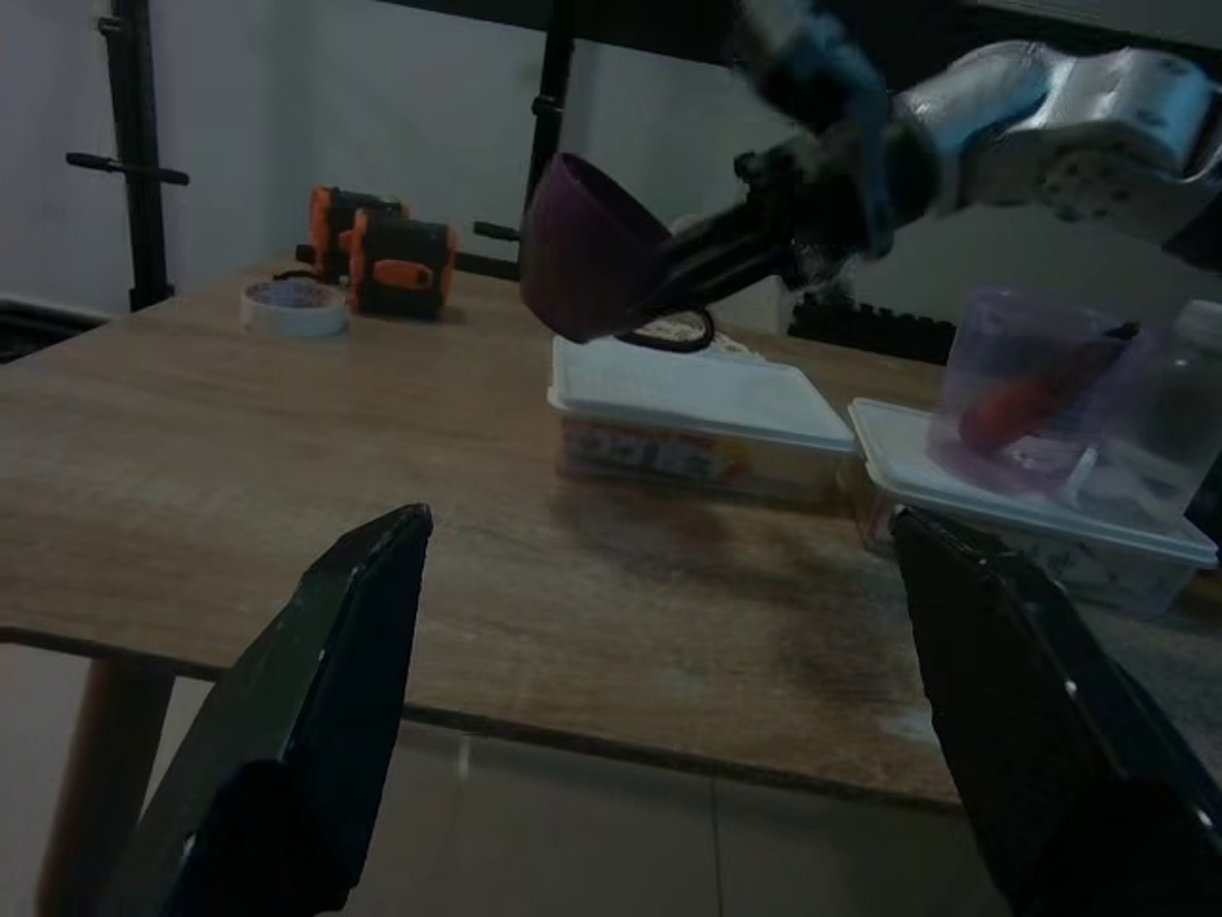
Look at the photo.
**Question:** In the real world, how long is the white container located at (718, 421)?
A. 35 cm
B. 64 cm
C. 19 cm
**Answer:** C. 19 cm

**Question:** Give me the range from the camera to the white container located at (718, 421).
A. 32 cm
B. 46 cm
**Answer:** B. 46 cm

